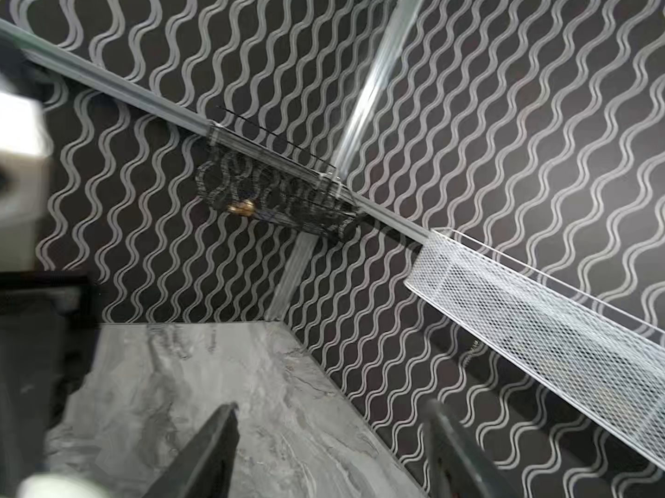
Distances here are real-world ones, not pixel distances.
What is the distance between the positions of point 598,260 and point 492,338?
0.227m

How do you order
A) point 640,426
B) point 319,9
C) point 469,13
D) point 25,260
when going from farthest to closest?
point 469,13, point 319,9, point 640,426, point 25,260

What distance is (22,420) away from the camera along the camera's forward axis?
0.095 m

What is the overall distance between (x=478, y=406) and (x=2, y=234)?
2.187 ft

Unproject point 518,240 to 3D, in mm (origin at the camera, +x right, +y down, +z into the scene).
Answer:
(345, -14, 577)

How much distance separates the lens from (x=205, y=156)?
62.7 centimetres

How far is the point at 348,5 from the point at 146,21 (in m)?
0.422

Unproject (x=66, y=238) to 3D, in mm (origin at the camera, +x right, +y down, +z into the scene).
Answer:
(-463, -17, 537)

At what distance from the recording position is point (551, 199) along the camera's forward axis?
55.4cm

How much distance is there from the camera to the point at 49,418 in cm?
10.0

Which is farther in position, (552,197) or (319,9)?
(319,9)

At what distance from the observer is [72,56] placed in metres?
0.429

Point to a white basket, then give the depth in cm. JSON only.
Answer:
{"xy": [576, 359], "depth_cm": 38.7}

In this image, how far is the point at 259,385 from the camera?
0.623 meters

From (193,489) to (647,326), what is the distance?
0.624m

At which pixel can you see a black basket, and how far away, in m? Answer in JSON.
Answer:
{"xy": [277, 201], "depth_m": 0.792}

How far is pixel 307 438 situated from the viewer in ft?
1.839

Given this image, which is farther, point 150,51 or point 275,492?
point 150,51

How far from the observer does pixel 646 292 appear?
1.509ft
